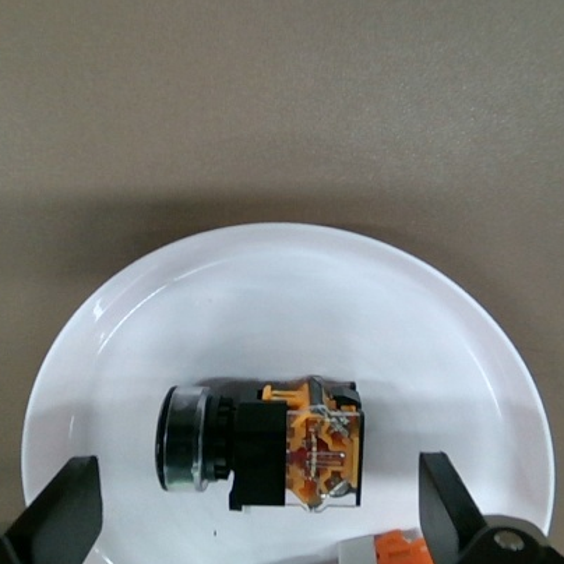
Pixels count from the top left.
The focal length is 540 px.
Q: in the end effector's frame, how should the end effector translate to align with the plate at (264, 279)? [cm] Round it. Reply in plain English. Along its own axes, the gripper should go toward the plate at (264, 279) by 0 cm to the right and 5 cm up.
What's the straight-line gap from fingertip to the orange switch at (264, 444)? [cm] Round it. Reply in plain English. The distance separating the orange switch at (264, 444) from the fingertips is 1 cm.
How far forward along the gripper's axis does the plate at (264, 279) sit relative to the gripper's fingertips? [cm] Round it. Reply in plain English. The axial distance from the jaws to the plate at (264, 279) is 3 cm.
